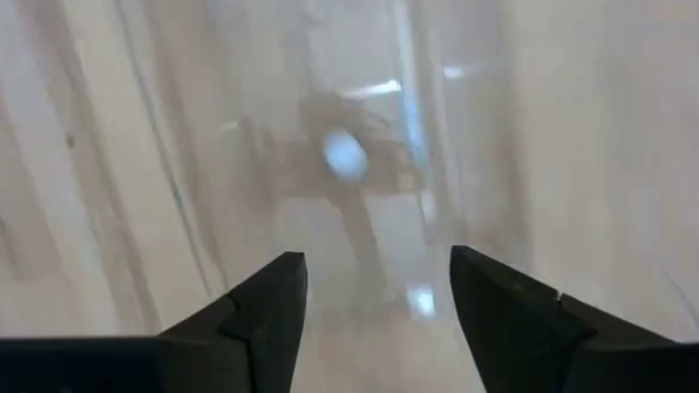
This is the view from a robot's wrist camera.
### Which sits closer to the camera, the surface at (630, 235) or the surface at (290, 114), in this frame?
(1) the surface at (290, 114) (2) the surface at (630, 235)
1

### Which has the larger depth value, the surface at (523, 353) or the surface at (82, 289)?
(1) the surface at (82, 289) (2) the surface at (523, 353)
1

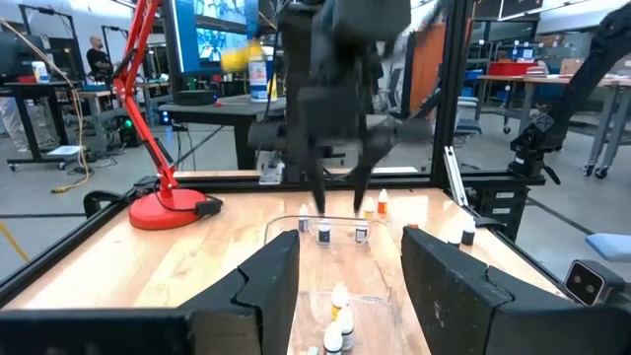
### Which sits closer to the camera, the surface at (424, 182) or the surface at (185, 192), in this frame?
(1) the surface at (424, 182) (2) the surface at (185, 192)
2

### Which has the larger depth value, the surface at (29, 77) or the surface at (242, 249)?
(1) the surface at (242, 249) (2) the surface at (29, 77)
2

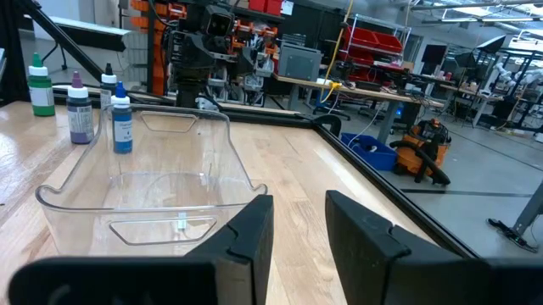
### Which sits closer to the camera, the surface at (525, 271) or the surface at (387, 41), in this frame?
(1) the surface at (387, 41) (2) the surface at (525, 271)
2

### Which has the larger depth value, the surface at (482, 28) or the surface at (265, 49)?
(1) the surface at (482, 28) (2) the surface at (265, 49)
1

